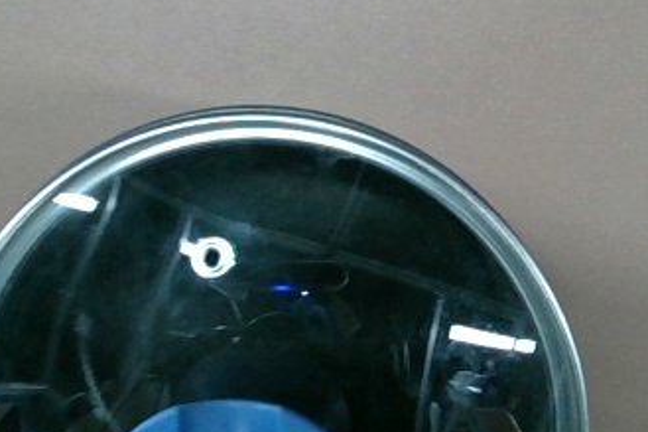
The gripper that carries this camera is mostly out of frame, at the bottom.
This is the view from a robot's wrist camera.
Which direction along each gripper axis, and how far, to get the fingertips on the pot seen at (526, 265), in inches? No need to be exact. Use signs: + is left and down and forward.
(-3, -1, 1)
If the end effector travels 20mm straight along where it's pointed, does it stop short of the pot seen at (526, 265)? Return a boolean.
True
